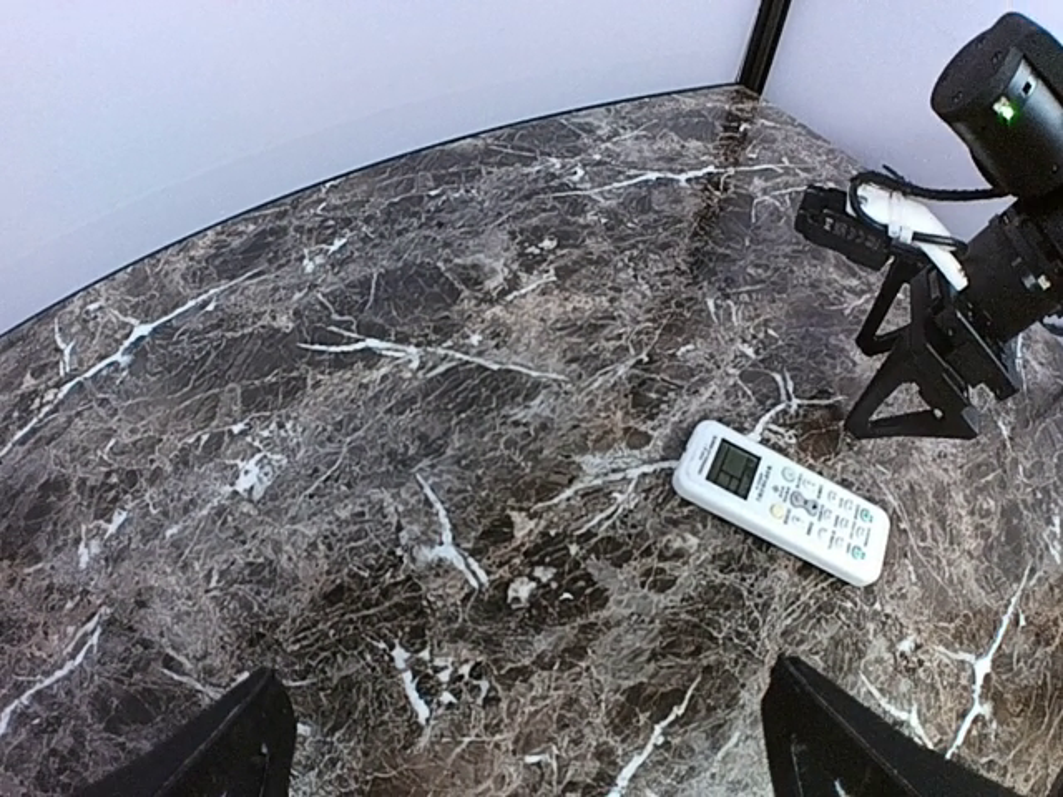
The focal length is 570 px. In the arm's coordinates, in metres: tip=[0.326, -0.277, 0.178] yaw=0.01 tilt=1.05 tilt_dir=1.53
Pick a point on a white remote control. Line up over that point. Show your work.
White remote control: pixel (728, 474)
Spot straight below the gripper: (498, 738)
Offset right in the image ≈ 0.119 m
Offset up in the image ≈ 0.127 m
Image right, in the arm's axes = (cos(yaw), sin(yaw)) = (cos(0.01), sin(0.01)) = (1.000, 0.010)
Image up, in the arm's axes = (-sin(yaw), cos(yaw)) = (-0.010, 1.000)
Move = offset right × image right + offset up × image up = 0.119 × (1.000, 0.010) + 0.127 × (-0.010, 1.000) = (0.118, 0.128) m
Target = tip + move = (0.326, -0.277) + (0.118, 0.128) = (0.444, -0.149) m
Distance to move = √(0.118² + 0.128²) = 0.174 m
Lined up before the move (within 0.02 m)? 0.174 ≥ 0.02, so no
